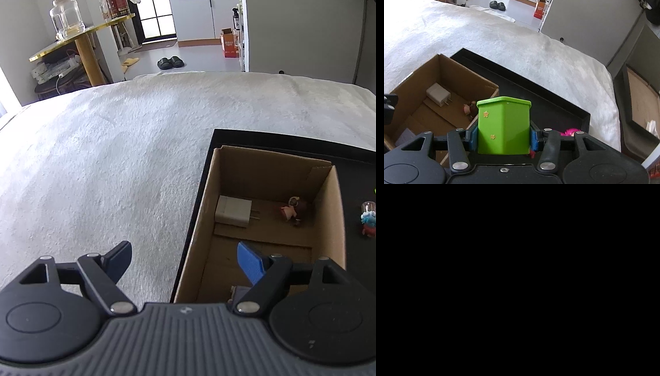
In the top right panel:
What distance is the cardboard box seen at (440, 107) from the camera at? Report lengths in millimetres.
284mm.
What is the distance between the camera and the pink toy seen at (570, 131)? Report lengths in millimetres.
293mm.
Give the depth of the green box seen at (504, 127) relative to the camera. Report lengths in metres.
0.099m.
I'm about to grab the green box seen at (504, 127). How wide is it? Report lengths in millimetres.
39mm.
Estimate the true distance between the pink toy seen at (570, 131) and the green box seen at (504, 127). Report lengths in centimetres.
25.3cm.
